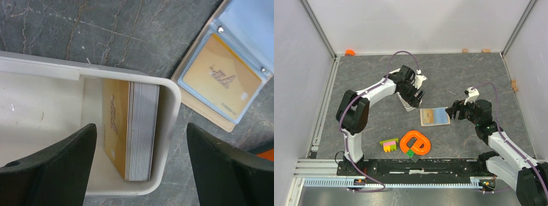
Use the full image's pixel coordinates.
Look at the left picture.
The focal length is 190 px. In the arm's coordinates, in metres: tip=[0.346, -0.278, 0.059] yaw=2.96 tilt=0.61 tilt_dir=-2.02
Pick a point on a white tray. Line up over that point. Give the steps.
White tray: at (168, 111)
Going straight down, the gripper lands at: (140, 126)
Gap right in the picture ≈ 0.018 m
Gap up in the picture ≈ 0.018 m
Picture right, in the arm's axes = (cos(yaw), sin(yaw)) = (cos(2.96), sin(2.96)) = (-0.984, 0.181)
Picture up, in the arm's axes = (-sin(yaw), cos(yaw)) = (-0.181, -0.984)
Move = gap right · picture right + gap up · picture up = 0.018 · (-0.984, 0.181) + 0.018 · (-0.181, -0.984) = (-0.021, -0.014) m
Target = tip + move = (0.346, -0.278) + (-0.021, -0.014) = (0.325, -0.292) m
Distance to move = √((-0.021)² + (-0.014)²) = 0.025 m
Lined up before moving (within 0.02 m)? 0.025 ≥ 0.02, so no
